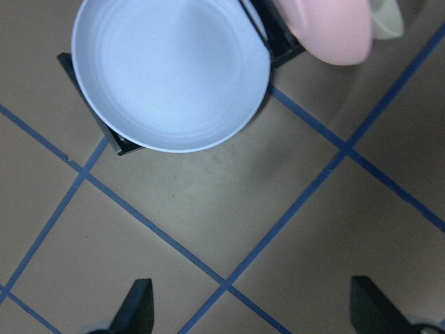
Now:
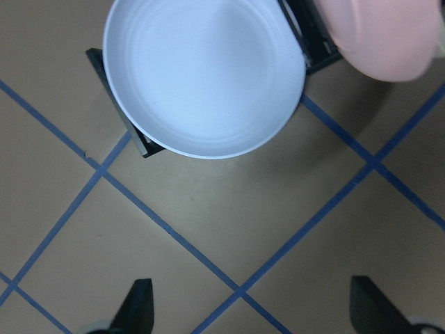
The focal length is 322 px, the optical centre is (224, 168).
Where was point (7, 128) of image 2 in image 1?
out of view
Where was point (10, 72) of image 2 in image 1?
out of view
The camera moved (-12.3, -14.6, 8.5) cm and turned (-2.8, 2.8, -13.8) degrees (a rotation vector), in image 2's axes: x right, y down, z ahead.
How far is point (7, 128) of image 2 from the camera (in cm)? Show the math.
In image 1: out of view, so can't triangulate
Depth ≈ 38.2 cm
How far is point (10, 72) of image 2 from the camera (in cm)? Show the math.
In image 1: out of view, so can't triangulate
Depth ≈ 36.6 cm
